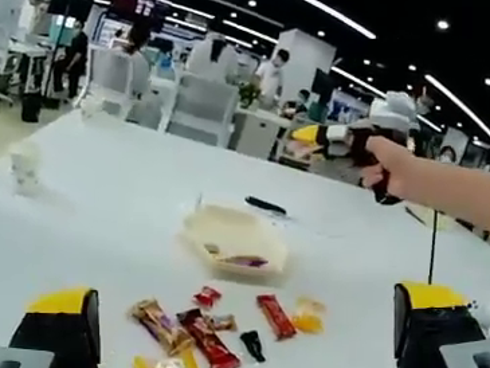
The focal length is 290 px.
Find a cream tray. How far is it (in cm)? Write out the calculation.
Pixel: (234, 227)
Opposite edges: (182, 228), (288, 253)
Apparent span = √((288 − 182)² + (253 − 228)²) = 109 px
Actual span ≈ 20.5 cm
Depth = focal length × actual span ÷ apparent span = 290 × 20.5 ÷ 109 = 54.5 cm
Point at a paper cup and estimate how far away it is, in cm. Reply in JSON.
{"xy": [26, 169], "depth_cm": 39.7}
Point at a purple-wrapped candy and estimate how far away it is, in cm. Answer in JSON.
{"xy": [245, 261], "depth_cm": 46.4}
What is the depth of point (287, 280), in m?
0.480
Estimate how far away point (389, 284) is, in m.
0.560
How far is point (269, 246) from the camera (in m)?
0.552
